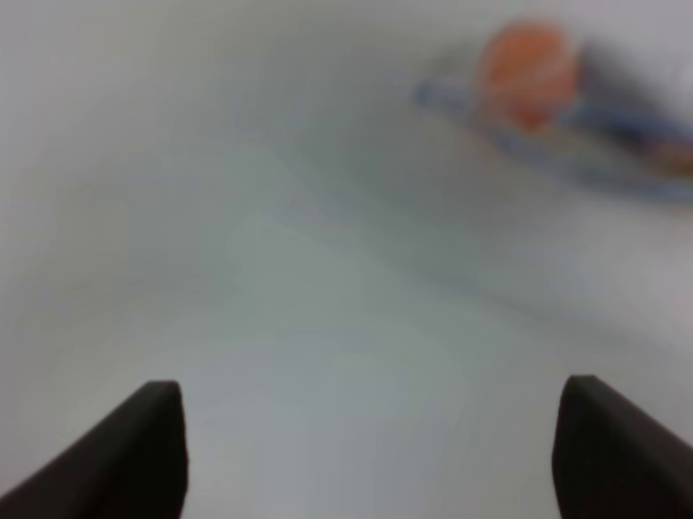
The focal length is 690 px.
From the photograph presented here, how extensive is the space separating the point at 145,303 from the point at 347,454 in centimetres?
16.0

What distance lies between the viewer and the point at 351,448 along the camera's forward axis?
41.5cm

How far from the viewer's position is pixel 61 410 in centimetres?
42.2

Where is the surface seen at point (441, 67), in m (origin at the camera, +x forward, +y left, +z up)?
(0.514, -0.070, 0.143)

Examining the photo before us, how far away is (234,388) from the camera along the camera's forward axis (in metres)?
0.43

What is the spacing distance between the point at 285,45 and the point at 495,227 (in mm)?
208

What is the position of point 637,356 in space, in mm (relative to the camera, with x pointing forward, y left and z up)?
(446, -186, -62)

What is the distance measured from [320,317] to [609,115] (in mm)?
256

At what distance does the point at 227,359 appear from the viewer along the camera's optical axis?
1.433 ft

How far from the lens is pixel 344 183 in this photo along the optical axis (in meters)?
0.48

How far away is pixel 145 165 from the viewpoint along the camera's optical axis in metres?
0.48

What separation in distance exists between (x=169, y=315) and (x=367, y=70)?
0.23m

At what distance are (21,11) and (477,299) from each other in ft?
1.34

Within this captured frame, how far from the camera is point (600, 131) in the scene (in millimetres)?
499

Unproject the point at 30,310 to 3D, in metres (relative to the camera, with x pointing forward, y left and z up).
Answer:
(0.446, 0.202, -0.033)

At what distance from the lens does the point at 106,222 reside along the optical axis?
1.530 ft

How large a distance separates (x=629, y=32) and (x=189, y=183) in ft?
1.16

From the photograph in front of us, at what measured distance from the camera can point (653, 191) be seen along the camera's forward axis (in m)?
0.48
